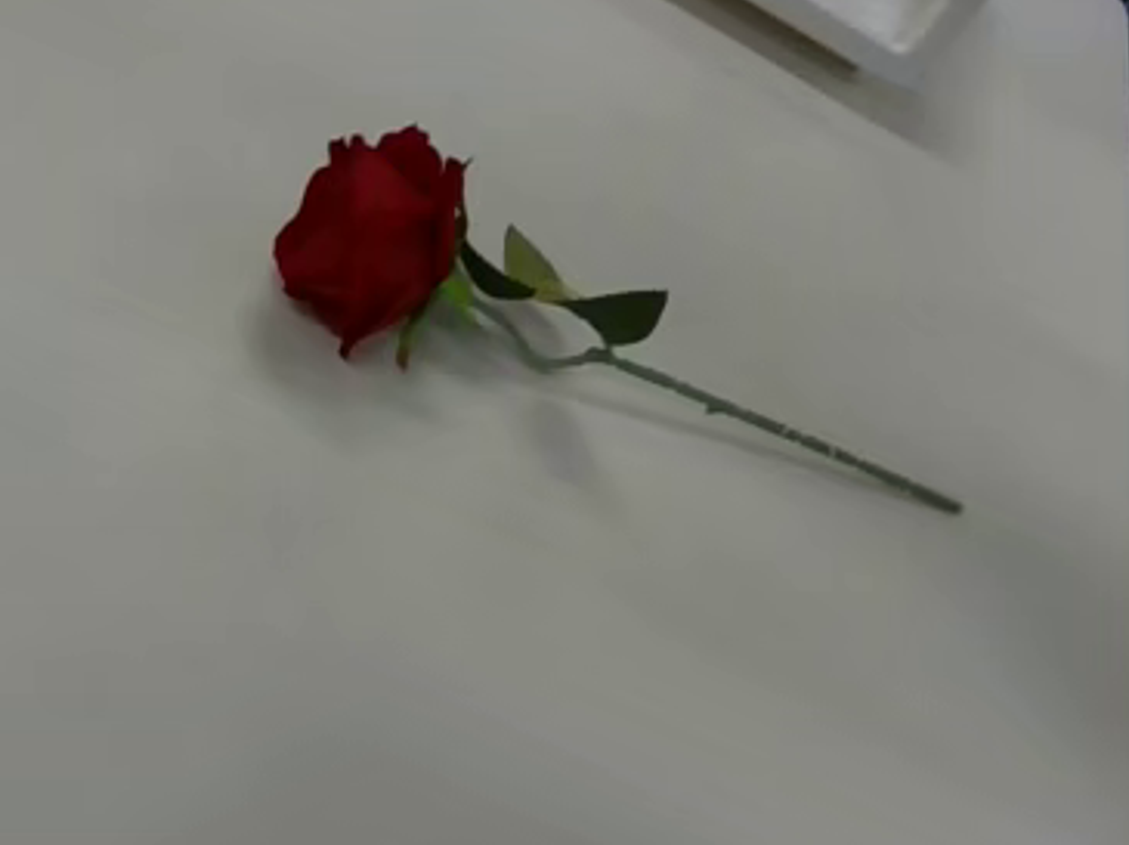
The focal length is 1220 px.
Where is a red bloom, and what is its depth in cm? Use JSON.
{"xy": [360, 242], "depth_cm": 46.4}
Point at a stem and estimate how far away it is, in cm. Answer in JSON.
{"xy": [536, 360], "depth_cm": 52.7}
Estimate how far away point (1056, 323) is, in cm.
70.4
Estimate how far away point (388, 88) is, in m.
0.599
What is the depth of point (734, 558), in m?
0.505
